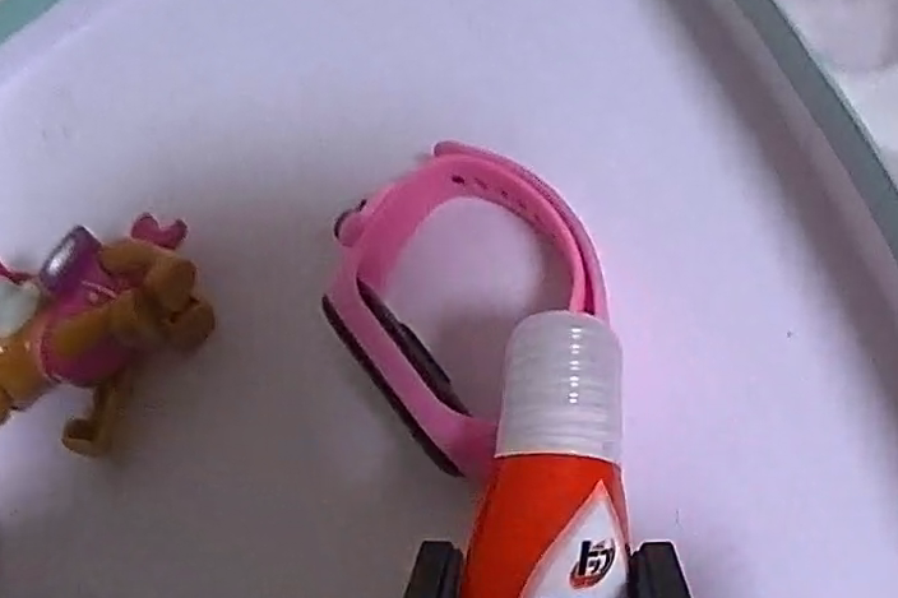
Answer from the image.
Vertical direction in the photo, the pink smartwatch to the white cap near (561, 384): down.
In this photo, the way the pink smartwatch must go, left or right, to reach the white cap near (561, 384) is right.
